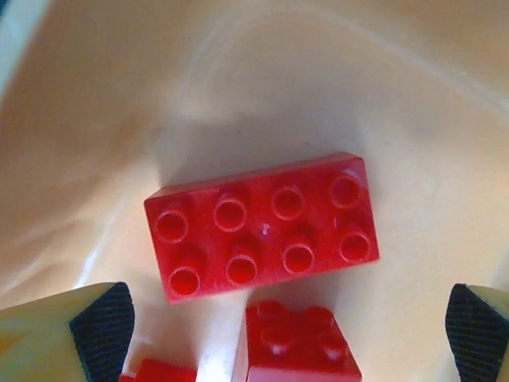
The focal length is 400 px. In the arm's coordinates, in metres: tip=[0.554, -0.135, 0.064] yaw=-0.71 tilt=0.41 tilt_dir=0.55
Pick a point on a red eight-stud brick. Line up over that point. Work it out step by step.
Red eight-stud brick: pixel (262, 227)
Where the gripper would land: (282, 278)
Offset right in the picture ≈ -0.005 m
Offset up in the picture ≈ 0.014 m
Picture right, in the arm's axes = (cos(yaw), sin(yaw)) = (cos(-0.71), sin(-0.71)) = (0.758, -0.652)
Picture up, in the arm's axes = (-sin(yaw), cos(yaw)) = (0.652, 0.758)
Move = offset right × picture right + offset up × picture up = -0.005 × (0.758, -0.652) + 0.014 × (0.652, 0.758) = (0.005, 0.014) m
Target = tip + move = (0.554, -0.135) + (0.005, 0.014) = (0.559, -0.121) m
Distance to move = √(0.005² + 0.014²) = 0.015 m
Lined up before moving (within 0.02 m)? 0.015 < 0.02, so yes
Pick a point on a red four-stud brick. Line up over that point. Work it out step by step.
Red four-stud brick: pixel (295, 356)
Where the gripper would land: (282, 278)
Offset right in the picture ≈ 0.003 m
Offset up in the picture ≈ -0.020 m
Picture right, in the arm's axes = (cos(yaw), sin(yaw)) = (cos(-0.71), sin(-0.71)) = (0.758, -0.652)
Picture up, in the arm's axes = (-sin(yaw), cos(yaw)) = (0.652, 0.758)
Move = offset right × picture right + offset up × picture up = 0.003 × (0.758, -0.652) + (-0.020) × (0.652, 0.758) = (-0.011, -0.017) m
Target = tip + move = (0.554, -0.135) + (-0.011, -0.017) = (0.543, -0.152) m
Distance to move = √((-0.011)² + (-0.017)²) = 0.02025 m
Lined up before moving (within 0.02 m)? 0.02025 ≥ 0.02, so no
